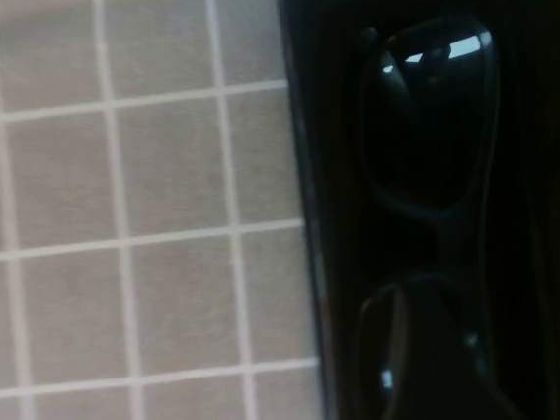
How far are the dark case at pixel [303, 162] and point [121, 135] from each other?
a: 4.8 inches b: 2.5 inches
b
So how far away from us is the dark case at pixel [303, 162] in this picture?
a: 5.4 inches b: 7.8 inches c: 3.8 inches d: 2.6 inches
b
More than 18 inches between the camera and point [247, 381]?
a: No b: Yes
a
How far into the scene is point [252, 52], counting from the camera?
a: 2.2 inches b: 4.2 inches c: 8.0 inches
c
